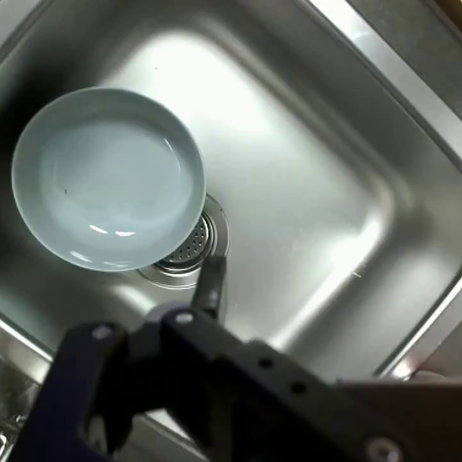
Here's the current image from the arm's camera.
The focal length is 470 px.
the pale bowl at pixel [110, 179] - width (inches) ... 7
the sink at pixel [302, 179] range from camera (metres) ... 0.55
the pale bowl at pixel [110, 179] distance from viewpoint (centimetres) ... 52
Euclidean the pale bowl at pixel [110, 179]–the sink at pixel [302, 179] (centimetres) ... 22
